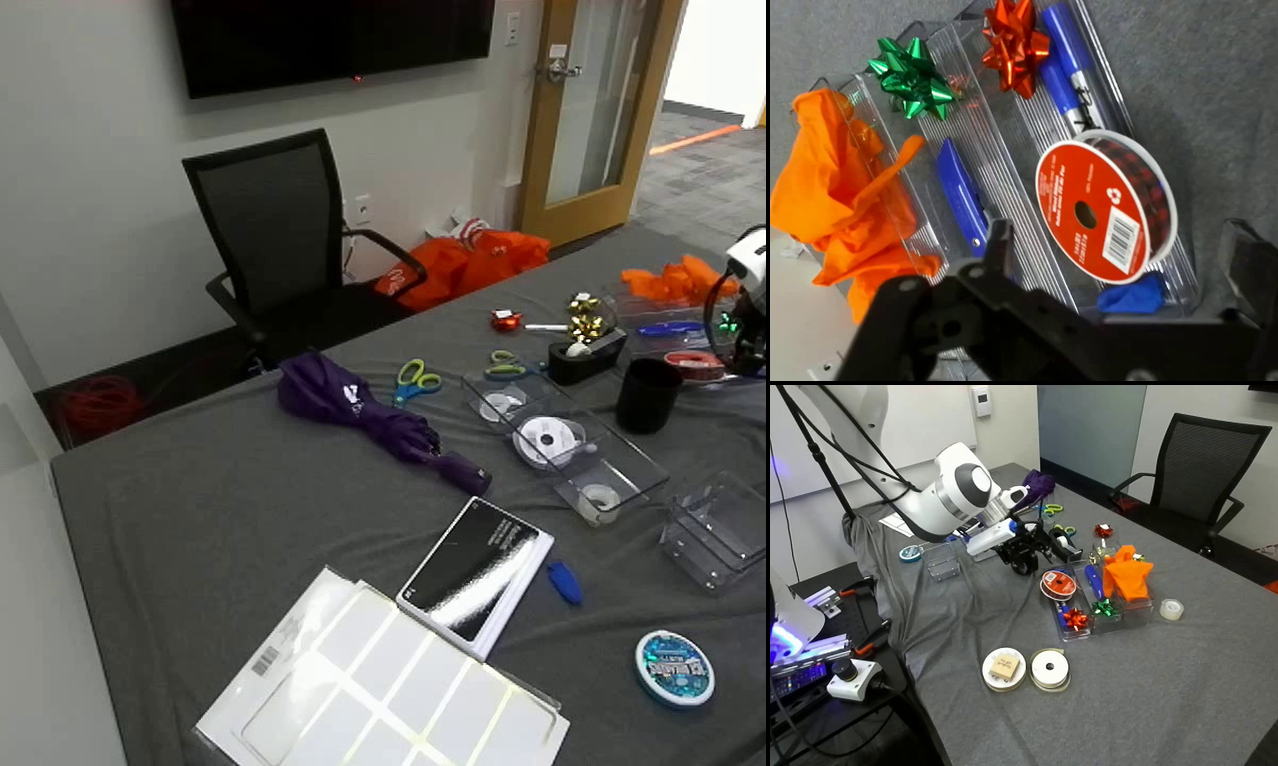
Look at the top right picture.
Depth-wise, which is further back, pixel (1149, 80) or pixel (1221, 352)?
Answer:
Pixel (1149, 80).
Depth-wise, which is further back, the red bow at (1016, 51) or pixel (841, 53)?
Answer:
Pixel (841, 53).
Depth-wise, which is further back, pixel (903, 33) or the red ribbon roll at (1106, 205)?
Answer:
Pixel (903, 33).
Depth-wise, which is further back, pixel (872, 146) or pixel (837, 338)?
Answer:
Pixel (837, 338).
